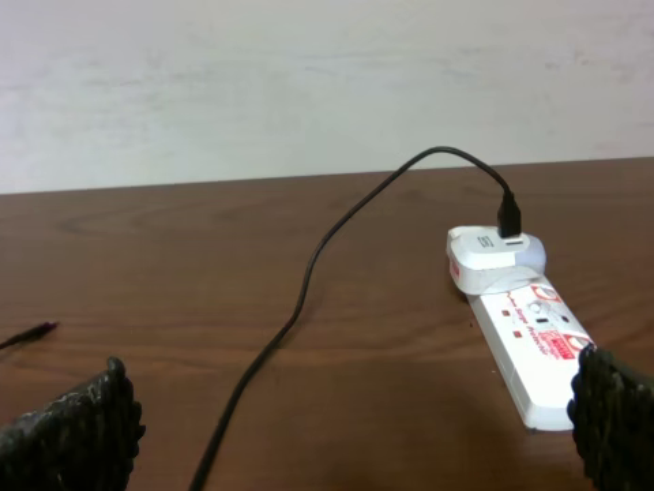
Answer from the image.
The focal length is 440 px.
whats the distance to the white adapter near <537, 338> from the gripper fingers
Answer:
approx. 242 millimeters
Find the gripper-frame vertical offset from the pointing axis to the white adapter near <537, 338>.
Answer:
down by 111 millimeters
